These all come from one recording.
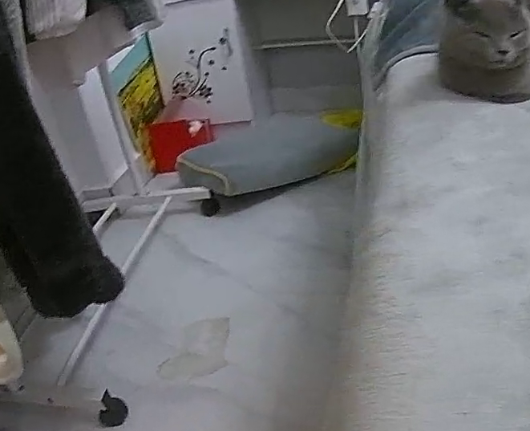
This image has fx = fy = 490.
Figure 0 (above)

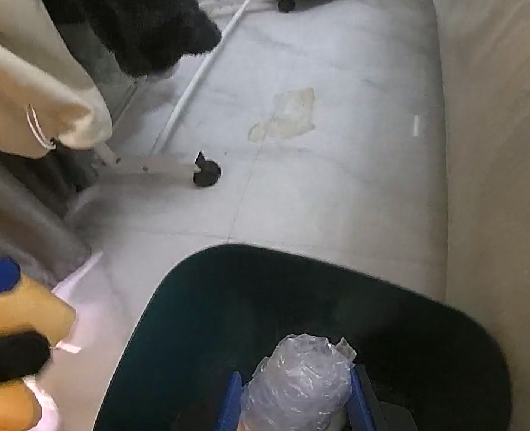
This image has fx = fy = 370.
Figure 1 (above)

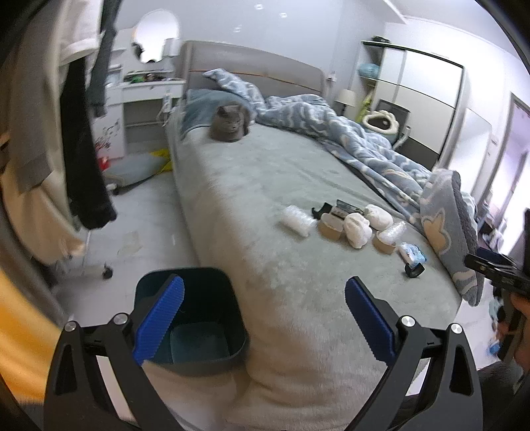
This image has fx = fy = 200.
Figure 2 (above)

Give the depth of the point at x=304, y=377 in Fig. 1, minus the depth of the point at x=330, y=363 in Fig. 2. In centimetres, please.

-8.9

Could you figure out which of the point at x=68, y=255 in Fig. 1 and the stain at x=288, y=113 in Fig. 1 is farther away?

stain at x=288, y=113 in Fig. 1

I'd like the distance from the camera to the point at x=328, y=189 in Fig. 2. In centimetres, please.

53.5

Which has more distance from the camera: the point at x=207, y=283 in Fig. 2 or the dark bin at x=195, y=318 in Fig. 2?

dark bin at x=195, y=318 in Fig. 2

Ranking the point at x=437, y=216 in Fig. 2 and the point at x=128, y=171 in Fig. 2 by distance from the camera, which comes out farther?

point at x=128, y=171 in Fig. 2

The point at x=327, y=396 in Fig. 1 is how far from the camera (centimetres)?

9.8

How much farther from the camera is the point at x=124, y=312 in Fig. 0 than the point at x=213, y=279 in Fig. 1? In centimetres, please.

73.8

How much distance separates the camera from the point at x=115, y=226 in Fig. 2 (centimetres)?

83.7

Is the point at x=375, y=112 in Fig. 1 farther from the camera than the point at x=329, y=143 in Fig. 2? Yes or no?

No

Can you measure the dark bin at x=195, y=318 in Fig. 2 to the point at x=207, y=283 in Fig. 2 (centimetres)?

20.3

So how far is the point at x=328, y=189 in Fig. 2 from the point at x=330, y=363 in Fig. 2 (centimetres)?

44.0

